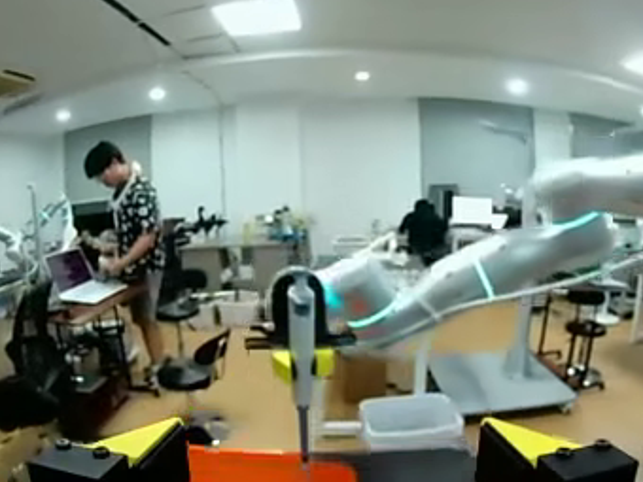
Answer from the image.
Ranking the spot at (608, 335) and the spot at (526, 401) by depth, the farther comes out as the spot at (608, 335).
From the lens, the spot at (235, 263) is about 13.6 feet away.
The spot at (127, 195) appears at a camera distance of 7.0 feet.
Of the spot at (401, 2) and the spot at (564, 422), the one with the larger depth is the spot at (401, 2).
